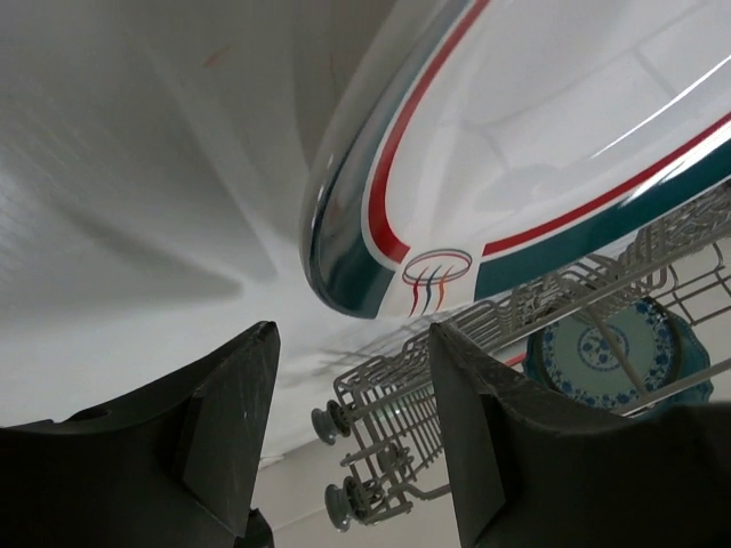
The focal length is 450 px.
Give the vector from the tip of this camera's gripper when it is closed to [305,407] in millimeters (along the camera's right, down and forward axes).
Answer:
(-58, 112, 302)

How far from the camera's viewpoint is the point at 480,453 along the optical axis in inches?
3.26

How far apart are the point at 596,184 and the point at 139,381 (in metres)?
0.204

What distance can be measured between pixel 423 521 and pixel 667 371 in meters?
0.650

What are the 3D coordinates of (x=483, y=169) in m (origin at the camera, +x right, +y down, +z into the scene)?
(0.034, -0.033, 0.133)

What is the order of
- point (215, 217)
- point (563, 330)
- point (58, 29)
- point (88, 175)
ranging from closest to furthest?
point (58, 29) < point (88, 175) < point (215, 217) < point (563, 330)

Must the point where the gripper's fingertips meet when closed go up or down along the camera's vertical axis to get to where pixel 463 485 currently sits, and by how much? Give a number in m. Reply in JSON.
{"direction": "down", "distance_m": 0.030}

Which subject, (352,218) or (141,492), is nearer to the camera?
(141,492)

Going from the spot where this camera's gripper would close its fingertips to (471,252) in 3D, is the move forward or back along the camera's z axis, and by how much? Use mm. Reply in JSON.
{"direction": "forward", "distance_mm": 24}

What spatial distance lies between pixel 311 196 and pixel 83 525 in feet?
0.181

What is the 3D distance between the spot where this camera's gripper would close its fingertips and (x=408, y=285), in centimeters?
2.6

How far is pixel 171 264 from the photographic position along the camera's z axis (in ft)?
0.385

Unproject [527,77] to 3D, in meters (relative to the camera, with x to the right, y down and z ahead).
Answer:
(0.036, -0.046, 0.101)

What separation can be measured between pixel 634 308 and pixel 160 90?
0.534 m

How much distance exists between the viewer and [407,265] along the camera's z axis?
0.150 m

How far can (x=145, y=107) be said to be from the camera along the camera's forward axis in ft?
0.238

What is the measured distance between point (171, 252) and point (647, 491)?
0.355 feet

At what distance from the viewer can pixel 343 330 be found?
24.6 cm

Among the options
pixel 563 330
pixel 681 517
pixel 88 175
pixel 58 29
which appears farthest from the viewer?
pixel 563 330

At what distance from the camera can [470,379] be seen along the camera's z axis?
0.093 m

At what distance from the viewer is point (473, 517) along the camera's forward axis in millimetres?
89

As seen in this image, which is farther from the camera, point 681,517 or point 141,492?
point 141,492

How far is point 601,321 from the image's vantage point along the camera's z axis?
1.616ft

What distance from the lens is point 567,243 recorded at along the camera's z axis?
0.197m

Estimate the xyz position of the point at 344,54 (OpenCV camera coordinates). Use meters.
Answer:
(-0.004, -0.040, 0.079)

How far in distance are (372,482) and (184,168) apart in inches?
9.89

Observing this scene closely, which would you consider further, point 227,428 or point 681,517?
point 227,428
